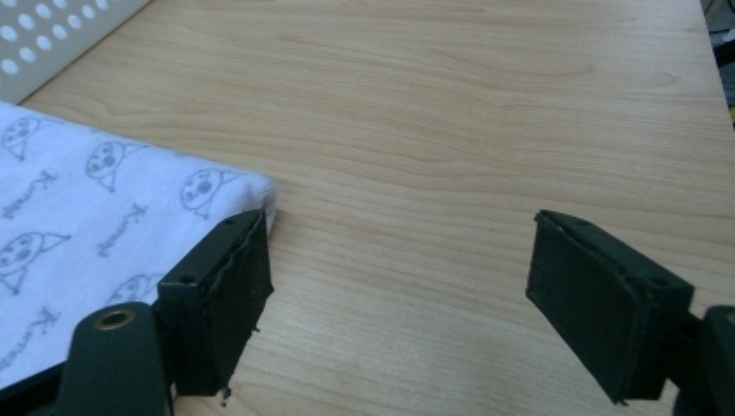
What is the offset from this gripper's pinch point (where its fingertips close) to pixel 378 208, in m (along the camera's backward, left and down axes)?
(-0.066, 0.003, -0.006)

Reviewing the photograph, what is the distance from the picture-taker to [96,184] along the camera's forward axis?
0.171 metres

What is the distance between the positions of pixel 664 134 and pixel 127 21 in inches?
15.86

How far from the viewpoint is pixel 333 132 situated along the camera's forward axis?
8.36 inches

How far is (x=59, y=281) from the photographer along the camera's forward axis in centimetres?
14.4

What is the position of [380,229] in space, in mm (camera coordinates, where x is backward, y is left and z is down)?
(-171, -6, 10)

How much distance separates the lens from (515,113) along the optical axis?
0.205 m

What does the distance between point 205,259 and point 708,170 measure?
8.34 inches

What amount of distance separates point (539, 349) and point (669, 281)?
0.080 meters

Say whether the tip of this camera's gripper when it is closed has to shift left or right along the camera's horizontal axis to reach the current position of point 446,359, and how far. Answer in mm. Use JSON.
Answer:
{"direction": "right", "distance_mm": 20}

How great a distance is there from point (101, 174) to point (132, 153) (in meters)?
0.016

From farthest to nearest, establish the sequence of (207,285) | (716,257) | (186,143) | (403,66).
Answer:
(403,66) → (186,143) → (716,257) → (207,285)

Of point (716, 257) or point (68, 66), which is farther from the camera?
point (68, 66)

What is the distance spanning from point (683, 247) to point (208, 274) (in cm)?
17.6

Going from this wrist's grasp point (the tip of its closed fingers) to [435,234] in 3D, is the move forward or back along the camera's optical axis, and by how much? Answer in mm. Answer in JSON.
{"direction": "forward", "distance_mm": 53}

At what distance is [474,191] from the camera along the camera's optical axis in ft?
0.582

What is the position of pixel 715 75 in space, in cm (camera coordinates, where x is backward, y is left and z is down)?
(-20.6, -19.1, -7.3)

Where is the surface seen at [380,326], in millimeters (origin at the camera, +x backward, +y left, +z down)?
(-144, -5, 46)

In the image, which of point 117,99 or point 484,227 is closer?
point 484,227

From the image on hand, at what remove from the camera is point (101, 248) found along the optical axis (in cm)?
15.1

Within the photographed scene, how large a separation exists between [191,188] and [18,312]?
0.075 metres

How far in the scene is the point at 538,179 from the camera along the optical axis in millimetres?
177

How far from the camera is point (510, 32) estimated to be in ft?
0.828

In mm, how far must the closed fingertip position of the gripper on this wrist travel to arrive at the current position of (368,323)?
51

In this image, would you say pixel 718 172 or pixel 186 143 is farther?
pixel 186 143

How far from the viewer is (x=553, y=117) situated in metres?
0.201

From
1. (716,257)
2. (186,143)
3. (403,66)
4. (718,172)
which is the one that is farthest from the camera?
(403,66)
